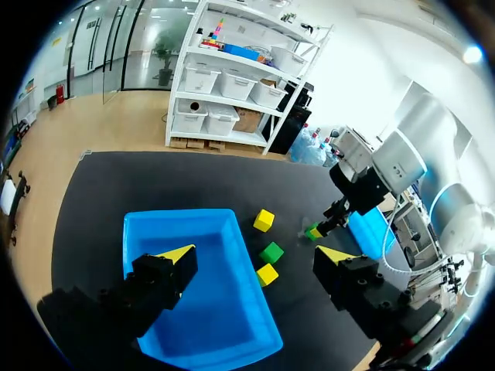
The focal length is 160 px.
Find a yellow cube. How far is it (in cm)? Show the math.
Location: (264, 222)
Edges: (259, 230), (268, 212)
Apparent size = √((268 − 259)² + (230 − 212)²) = 20 px
Actual size ≈ 4.1 cm
Distance = focal length × actual size / apparent size = 160 × 4.1 / 20 = 32.8 cm
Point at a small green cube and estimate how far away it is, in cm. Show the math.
Location: (272, 253)
Edges: (264, 261), (279, 246)
Apparent size = √((279 − 264)² + (261 − 246)²) = 21 px
Actual size ≈ 3.9 cm
Distance = focal length × actual size / apparent size = 160 × 3.9 / 21 = 29.7 cm
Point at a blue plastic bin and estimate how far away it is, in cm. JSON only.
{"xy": [222, 301], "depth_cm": 21.2}
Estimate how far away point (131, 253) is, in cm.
16.2
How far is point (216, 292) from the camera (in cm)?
21.8
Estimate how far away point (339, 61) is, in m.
1.565
